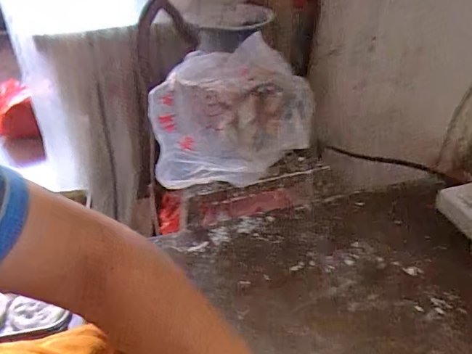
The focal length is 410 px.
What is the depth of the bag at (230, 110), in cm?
57.7
